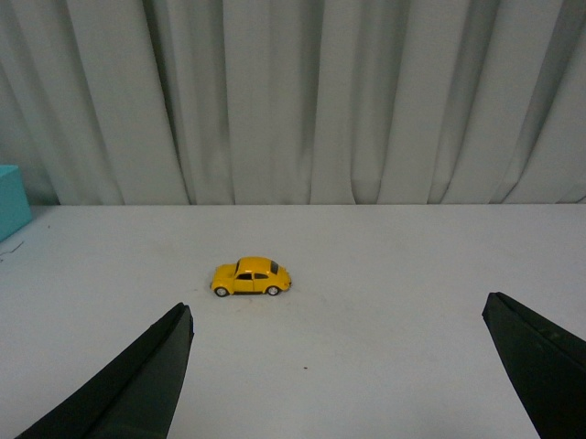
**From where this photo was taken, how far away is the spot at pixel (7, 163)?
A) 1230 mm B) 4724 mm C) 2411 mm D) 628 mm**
D

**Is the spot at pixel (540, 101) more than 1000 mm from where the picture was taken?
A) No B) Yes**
A

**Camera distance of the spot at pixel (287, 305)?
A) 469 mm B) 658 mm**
A

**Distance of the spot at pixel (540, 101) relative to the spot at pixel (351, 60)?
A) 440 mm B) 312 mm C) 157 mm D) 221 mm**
B

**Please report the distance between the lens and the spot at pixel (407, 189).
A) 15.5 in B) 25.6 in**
B

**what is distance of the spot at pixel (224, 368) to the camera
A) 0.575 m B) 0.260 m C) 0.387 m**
C

